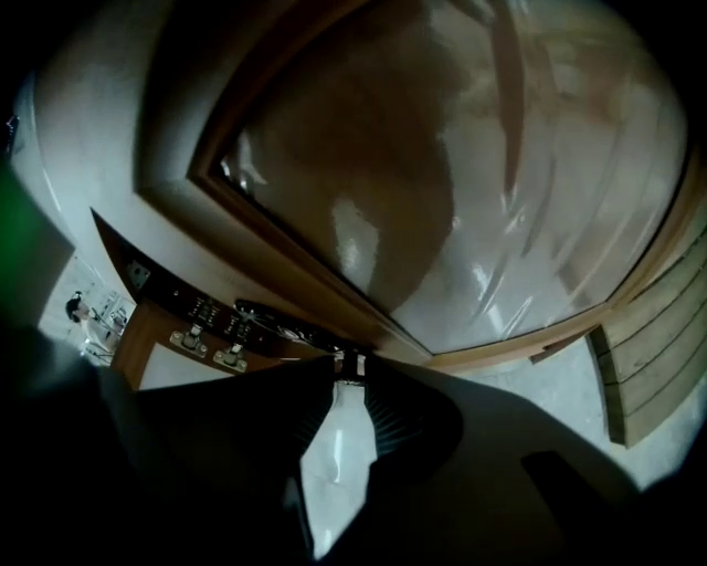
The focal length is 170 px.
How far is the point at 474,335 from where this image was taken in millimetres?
103

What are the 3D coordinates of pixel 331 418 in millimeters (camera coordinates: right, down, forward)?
(-83, 576, 573)

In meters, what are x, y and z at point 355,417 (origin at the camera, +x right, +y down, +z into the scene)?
(0.012, 0.525, 0.531)

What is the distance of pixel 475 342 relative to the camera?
0.113 m

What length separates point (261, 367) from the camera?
28.1 cm

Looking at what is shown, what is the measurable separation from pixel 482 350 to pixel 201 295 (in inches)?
15.90

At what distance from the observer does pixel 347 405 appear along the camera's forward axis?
1.882ft

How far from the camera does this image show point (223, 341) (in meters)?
0.241

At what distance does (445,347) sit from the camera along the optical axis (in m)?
0.125

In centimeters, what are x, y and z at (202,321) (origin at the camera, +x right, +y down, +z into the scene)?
(-25.1, 7.0, 22.1)

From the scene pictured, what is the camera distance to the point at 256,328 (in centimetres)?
31.0

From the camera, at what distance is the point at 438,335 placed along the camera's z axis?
0.112 m

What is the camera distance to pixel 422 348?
0.427 ft

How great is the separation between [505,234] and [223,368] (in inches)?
14.28
